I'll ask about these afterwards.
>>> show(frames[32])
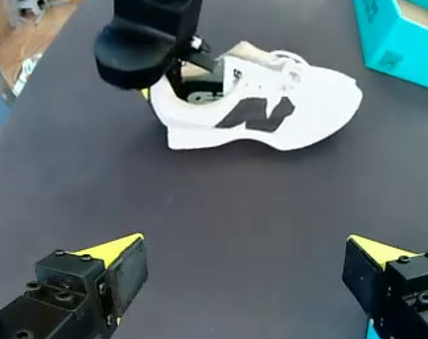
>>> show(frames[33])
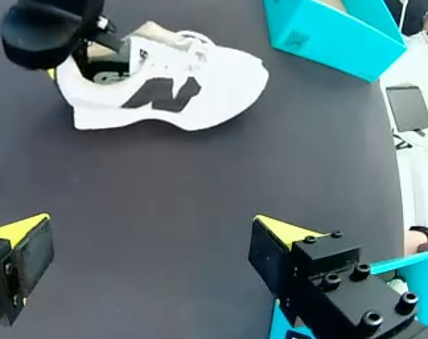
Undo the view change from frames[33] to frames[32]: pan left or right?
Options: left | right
right

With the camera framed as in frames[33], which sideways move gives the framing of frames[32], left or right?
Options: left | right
left

